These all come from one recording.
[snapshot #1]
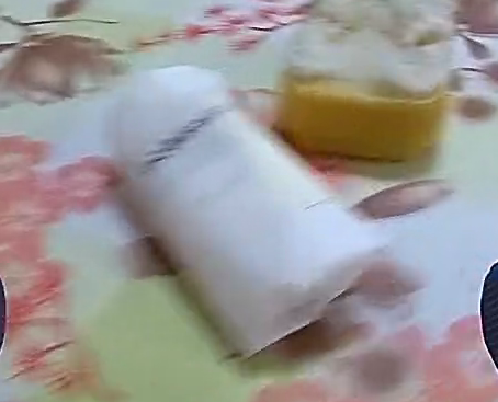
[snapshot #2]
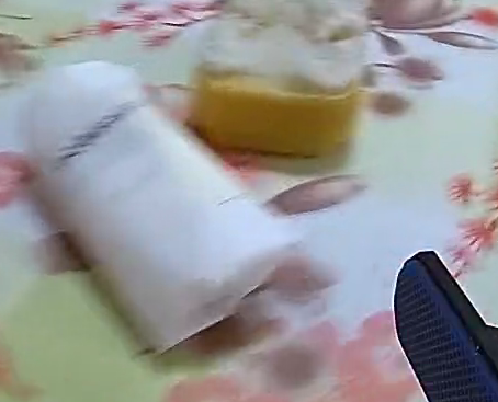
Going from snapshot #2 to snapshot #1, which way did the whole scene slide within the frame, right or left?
right
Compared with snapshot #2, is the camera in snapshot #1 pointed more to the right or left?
left
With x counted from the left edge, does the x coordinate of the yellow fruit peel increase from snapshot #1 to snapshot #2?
no
